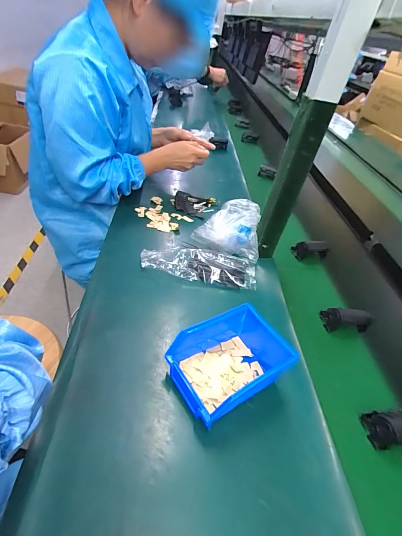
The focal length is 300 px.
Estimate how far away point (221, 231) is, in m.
0.58
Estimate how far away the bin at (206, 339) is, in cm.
40.4
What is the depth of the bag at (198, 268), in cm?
58.2
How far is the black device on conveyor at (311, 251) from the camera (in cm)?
69.8
